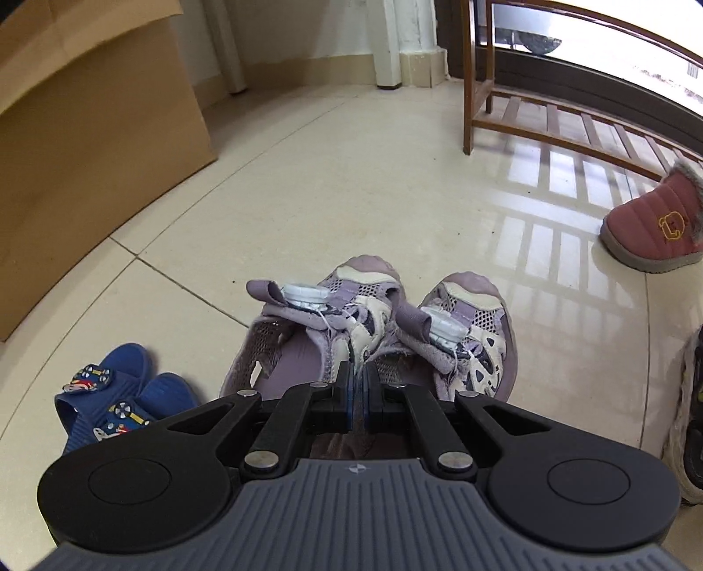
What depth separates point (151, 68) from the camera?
35.9 cm

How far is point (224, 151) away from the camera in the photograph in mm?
588

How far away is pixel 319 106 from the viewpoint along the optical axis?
0.684m

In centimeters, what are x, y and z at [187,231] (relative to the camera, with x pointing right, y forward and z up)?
(-23.9, 40.7, 7.9)

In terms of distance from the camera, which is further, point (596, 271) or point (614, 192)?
point (614, 192)

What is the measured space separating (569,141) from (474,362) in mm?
369

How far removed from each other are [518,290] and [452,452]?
0.248m

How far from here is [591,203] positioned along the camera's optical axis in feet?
1.139

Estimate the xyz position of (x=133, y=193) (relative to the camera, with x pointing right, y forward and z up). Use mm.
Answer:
(-394, 457, 166)

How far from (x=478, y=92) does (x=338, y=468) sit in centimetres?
56.2

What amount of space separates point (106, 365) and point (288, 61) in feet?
3.246

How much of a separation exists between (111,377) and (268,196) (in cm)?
31.1

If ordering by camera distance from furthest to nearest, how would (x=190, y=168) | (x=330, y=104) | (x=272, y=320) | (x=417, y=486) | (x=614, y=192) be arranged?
(x=330, y=104), (x=190, y=168), (x=614, y=192), (x=272, y=320), (x=417, y=486)

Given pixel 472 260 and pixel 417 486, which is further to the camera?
pixel 472 260

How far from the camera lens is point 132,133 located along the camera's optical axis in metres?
0.399

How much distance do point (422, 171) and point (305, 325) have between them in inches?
12.65

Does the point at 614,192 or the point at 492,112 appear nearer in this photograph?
the point at 614,192

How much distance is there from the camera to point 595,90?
56.2 centimetres

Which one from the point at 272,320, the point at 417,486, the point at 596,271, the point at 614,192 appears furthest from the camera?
the point at 614,192

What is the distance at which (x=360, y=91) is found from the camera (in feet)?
2.421

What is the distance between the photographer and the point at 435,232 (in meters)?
0.339

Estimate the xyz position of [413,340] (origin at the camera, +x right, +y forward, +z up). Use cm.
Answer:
(2.5, 15.3, -2.4)

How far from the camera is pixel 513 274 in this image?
28.8 centimetres
